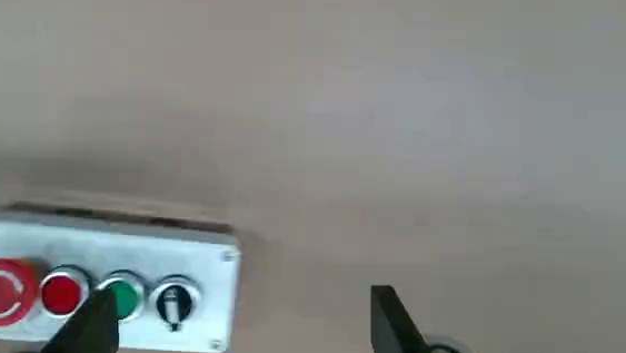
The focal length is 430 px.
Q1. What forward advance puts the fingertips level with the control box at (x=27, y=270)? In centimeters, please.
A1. 9.0 cm

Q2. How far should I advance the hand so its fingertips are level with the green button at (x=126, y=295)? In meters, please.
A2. 0.094 m

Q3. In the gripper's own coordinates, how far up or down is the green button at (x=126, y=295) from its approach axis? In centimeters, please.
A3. 5.0 cm down

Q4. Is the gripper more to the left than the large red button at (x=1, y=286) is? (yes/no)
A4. No

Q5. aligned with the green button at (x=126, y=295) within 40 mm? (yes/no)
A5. No

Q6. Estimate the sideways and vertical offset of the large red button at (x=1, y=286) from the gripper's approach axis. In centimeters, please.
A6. 14.5 cm to the left, 3.9 cm down

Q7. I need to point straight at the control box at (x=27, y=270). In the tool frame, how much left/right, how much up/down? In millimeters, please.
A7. 134 mm to the left, 32 mm down

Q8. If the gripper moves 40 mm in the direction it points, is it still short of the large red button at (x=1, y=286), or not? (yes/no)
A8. Yes

